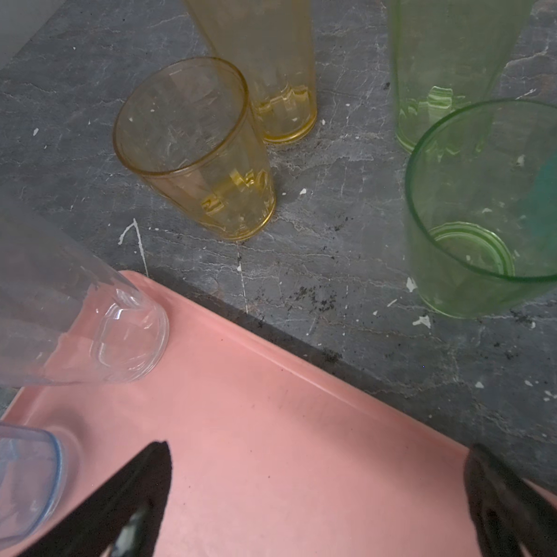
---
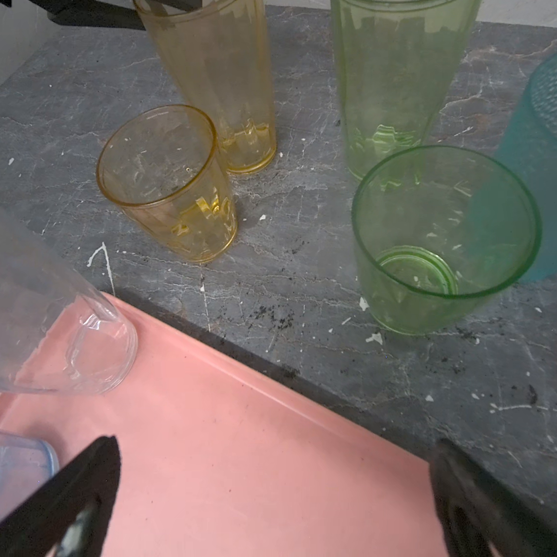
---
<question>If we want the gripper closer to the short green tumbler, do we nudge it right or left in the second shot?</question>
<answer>right</answer>
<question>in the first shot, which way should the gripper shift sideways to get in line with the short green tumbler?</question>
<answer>right</answer>
